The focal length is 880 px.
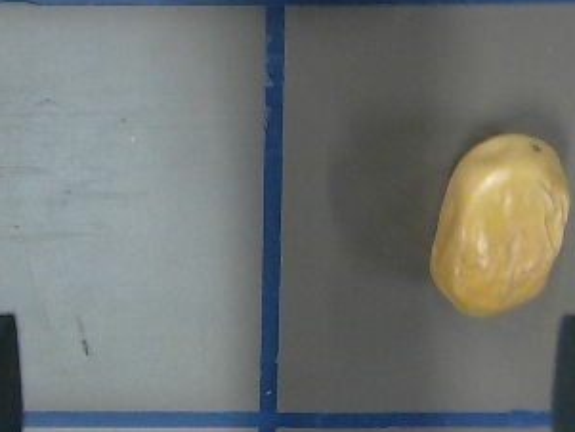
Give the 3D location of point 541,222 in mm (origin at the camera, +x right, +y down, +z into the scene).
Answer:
(121, 3, 436)

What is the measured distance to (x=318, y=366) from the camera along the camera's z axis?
0.486 metres

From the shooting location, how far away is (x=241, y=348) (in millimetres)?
479

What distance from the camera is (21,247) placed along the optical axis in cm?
45.7

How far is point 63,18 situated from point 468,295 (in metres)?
0.244

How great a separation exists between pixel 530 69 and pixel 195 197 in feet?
0.601

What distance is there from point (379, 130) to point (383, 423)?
16.2 centimetres

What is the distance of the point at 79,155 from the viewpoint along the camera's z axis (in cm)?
44.8

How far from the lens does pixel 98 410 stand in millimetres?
481

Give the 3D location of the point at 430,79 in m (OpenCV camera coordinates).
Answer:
(0.073, -0.070, 0.453)

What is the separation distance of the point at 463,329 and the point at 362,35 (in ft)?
0.550

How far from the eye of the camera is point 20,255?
0.458 m

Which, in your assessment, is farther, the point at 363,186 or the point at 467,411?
the point at 467,411

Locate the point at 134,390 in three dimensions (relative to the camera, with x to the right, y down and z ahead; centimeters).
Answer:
(-8.2, 9.3, 48.0)

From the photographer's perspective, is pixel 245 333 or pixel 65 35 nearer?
pixel 65 35

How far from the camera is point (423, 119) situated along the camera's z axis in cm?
45.8

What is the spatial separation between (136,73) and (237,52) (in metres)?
0.053

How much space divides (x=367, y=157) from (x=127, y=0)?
0.147 meters

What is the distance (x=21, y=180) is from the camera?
448 millimetres

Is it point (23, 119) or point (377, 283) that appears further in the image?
point (377, 283)

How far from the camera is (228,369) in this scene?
482 millimetres
